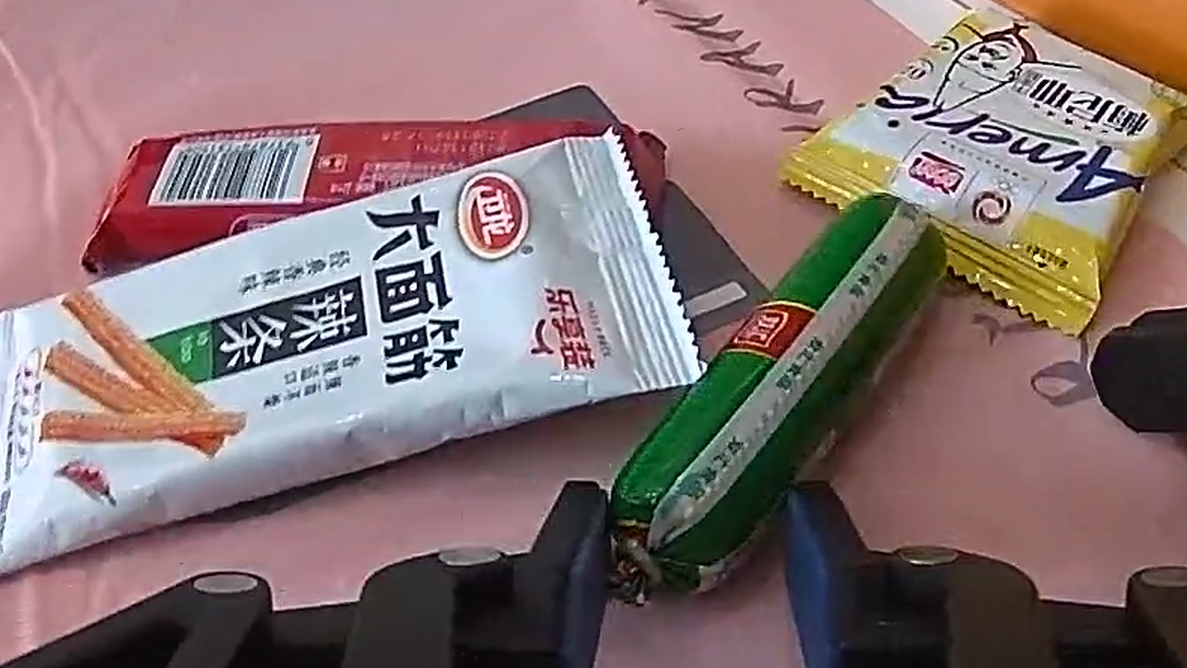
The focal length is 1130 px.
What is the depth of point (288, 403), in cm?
16.8
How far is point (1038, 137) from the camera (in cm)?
22.4
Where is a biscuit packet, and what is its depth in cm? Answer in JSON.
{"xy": [1001, 158], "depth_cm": 21.8}
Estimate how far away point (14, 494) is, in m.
0.160
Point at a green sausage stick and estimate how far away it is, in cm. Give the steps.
Position in the image: (783, 376)
Endpoints: (714, 357), (827, 444)
Size in the image = √((827 − 714)² + (444 − 357)²) = 143 px
Real size ≈ 2.1 cm
Depth = focal length × real size / size in the image = 1130 × 2.1 / 143 = 16.6 cm
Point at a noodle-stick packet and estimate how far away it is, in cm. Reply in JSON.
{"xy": [316, 354], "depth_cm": 17.4}
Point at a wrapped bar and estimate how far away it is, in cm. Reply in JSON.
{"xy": [346, 181], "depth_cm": 21.0}
